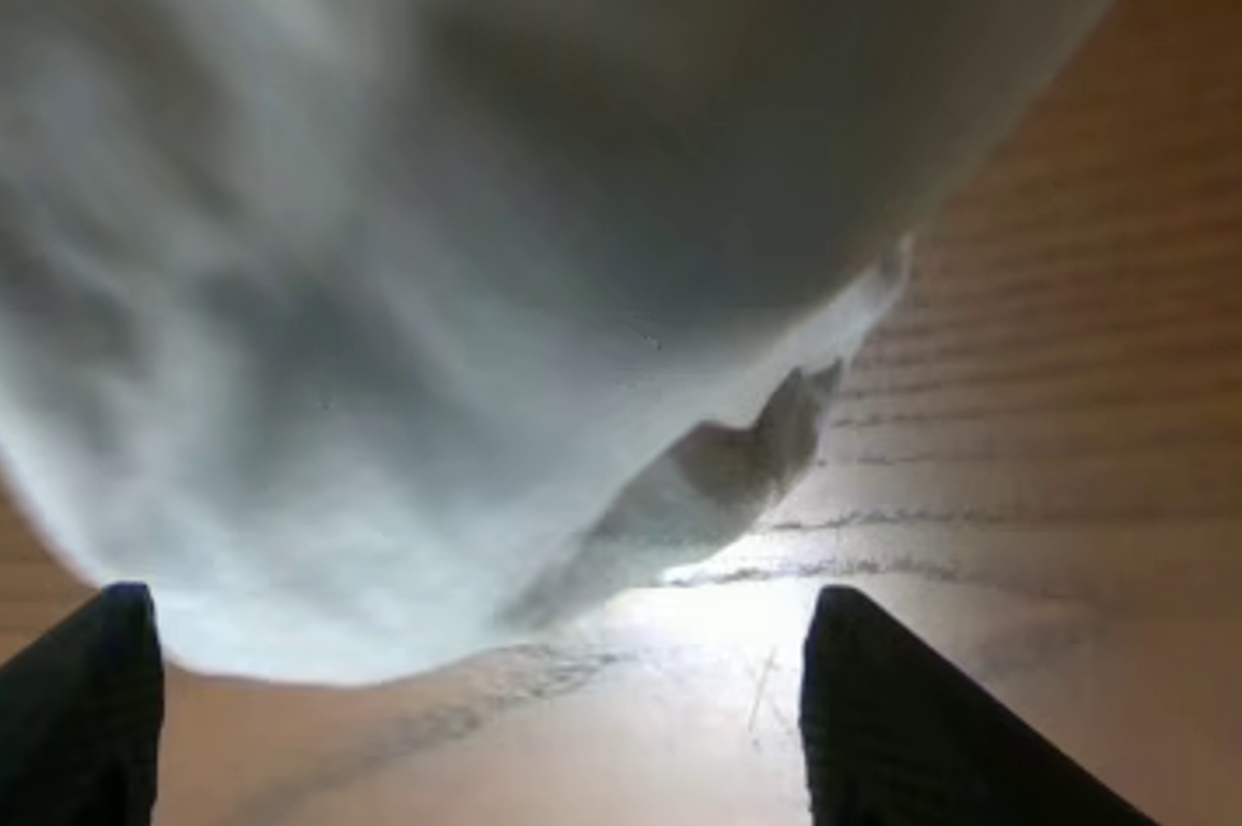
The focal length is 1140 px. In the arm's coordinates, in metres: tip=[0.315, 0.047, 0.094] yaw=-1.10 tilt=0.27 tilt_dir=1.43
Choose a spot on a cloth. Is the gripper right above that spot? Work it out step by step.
Cloth: pixel (309, 43)
Where the gripper would land: (521, 569)
Gap right in the picture ≈ -0.021 m
Gap up in the picture ≈ 0.050 m
Picture right, in the arm's axes = (cos(yaw), sin(yaw)) = (cos(-1.10), sin(-1.10)) = (0.454, -0.891)
Picture up, in the arm's axes = (-sin(yaw), cos(yaw)) = (0.891, 0.454)
Move = gap right * picture right + gap up * picture up = -0.021 * (0.454, -0.891) + 0.050 * (0.891, 0.454) = (0.035, 0.041) m
Goal = tip + move = (0.315, 0.047) + (0.035, 0.041) = (0.350, 0.088) m
Distance to move = sqrt(0.035^2 + 0.041^2) = 0.054 m
Lined up (within 0.02 m)? 0.054 >= 0.02, so no
